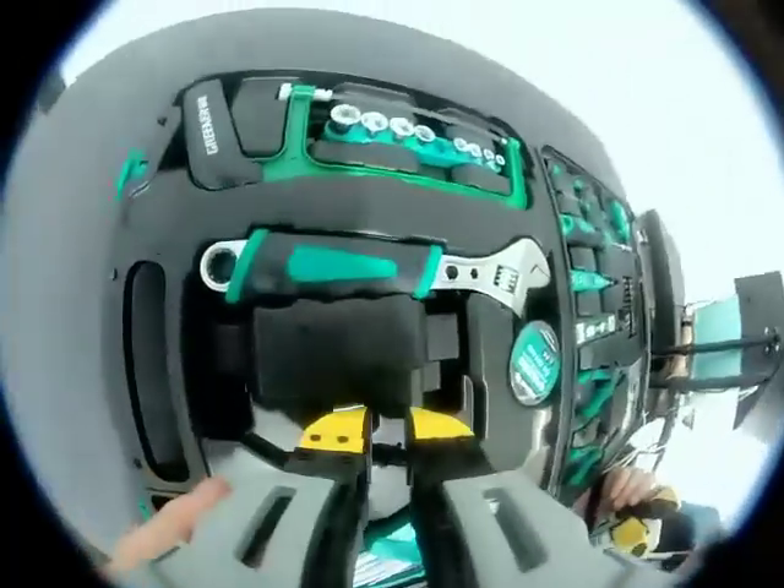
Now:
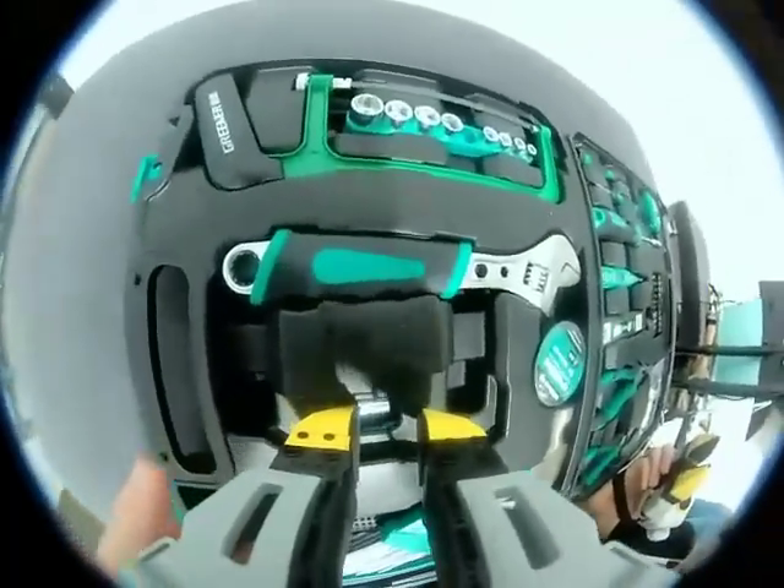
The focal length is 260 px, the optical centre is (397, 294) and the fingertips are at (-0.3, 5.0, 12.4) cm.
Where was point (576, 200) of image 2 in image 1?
[543, 207]
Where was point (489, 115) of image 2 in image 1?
[460, 128]
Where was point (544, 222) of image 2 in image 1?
[512, 227]
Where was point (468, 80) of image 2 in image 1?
[441, 95]
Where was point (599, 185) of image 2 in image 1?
[567, 194]
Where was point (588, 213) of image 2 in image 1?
[556, 220]
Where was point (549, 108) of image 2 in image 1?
[518, 122]
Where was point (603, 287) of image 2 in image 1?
[573, 289]
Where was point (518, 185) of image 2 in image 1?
[487, 192]
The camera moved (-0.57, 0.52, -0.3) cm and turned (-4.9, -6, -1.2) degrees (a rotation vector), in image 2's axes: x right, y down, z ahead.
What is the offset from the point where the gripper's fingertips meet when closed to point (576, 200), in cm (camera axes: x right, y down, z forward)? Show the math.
Match in image 1: (543, 207)
Lens distortion: too large to triangulate
Depth by eye ≈ 14.6 cm
Right of the camera ≈ 13.0 cm
Down from the camera ≈ -6.8 cm
From the fingertips = (right, down, depth) − fingertips = (13.0, -6.8, 14.6) − (-0.3, 5.0, 12.4) = (13.3, -11.8, 2.2) cm
Between the fingers? no
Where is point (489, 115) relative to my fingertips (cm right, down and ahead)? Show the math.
Match in image 1: (460, 128)
Lens distortion: too large to triangulate
Depth by eye ≈ 13.1 cm
Right of the camera ≈ 6.0 cm
Down from the camera ≈ -11.5 cm
From the fingertips = (right, down, depth) − fingertips = (6.0, -11.5, 13.1) − (-0.3, 5.0, 12.4) = (6.3, -16.5, 0.7) cm
Between the fingers? no
